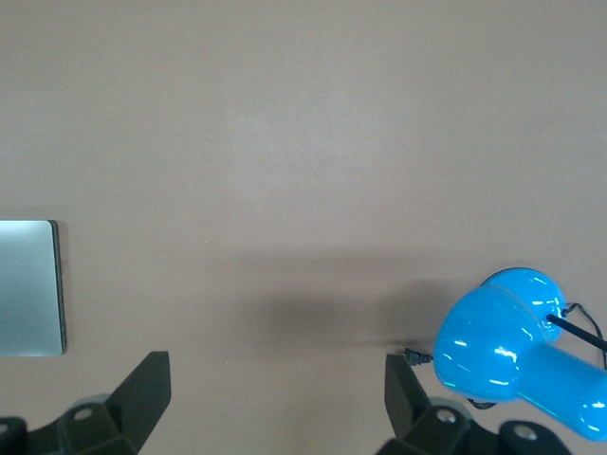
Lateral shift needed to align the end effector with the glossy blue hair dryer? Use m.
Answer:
0.183 meters right
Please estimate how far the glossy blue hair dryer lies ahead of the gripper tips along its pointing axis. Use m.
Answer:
about 0.153 meters
